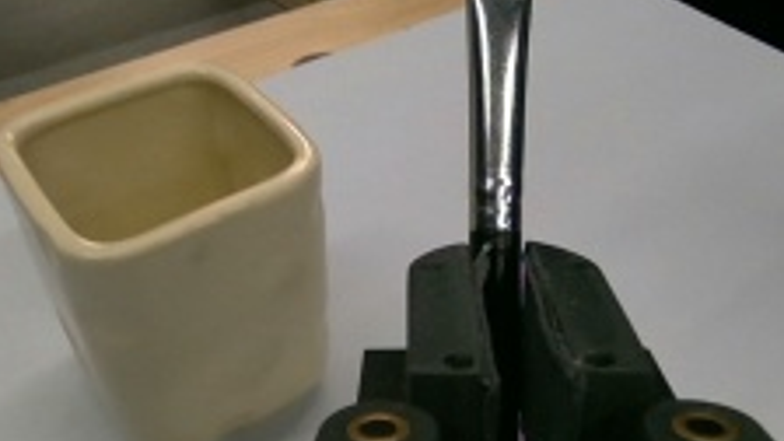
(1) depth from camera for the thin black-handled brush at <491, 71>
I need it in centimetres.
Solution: 10.0
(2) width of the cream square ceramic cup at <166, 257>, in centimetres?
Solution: 8.1
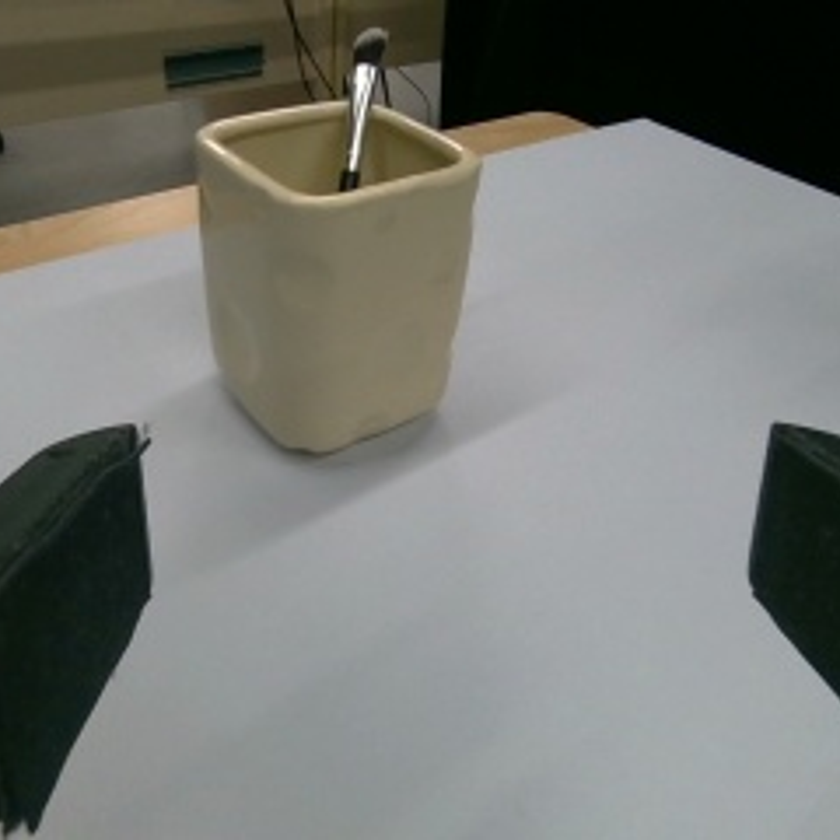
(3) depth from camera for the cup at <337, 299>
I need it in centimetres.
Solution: 24.5
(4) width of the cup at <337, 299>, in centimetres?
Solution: 9.6
